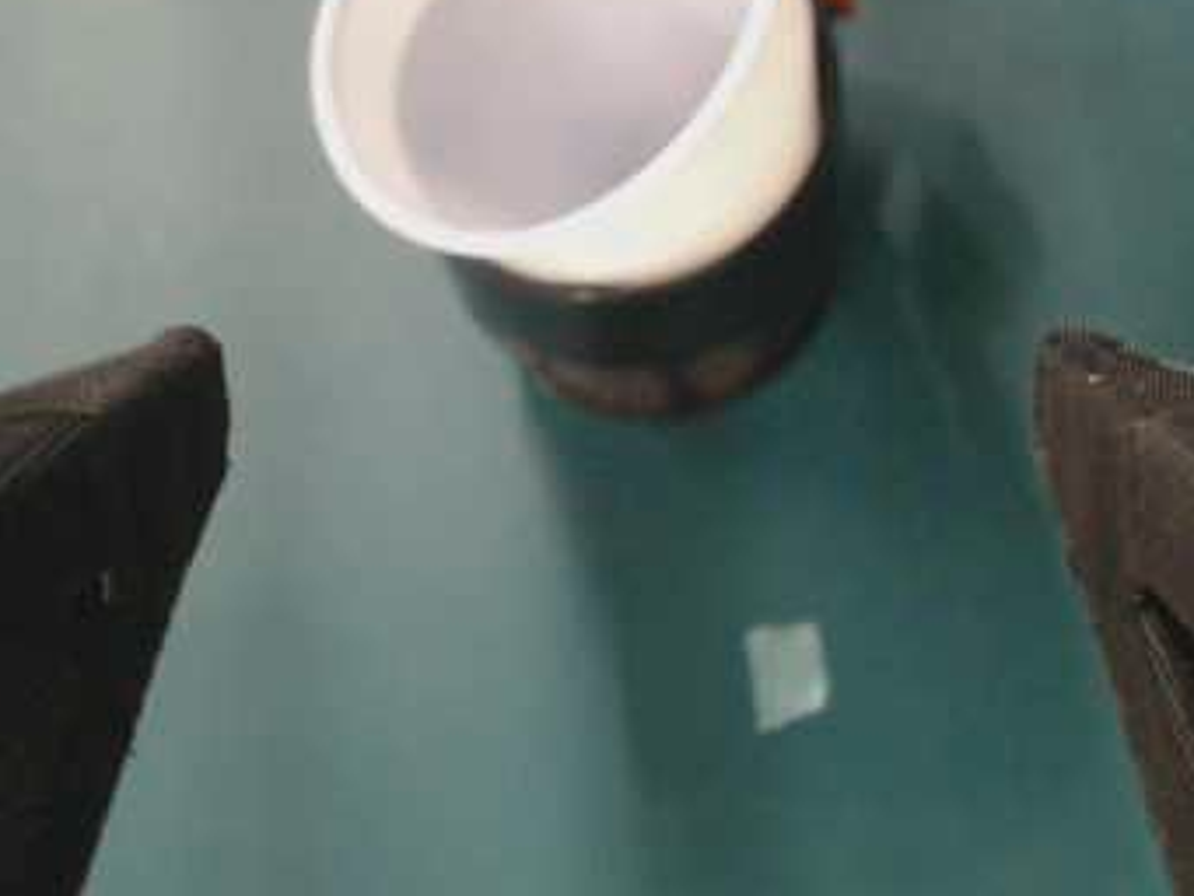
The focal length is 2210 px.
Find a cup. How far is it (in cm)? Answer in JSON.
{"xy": [572, 50], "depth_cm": 36.7}
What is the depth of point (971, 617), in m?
0.369
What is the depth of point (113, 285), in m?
0.413
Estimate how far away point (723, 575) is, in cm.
37.8
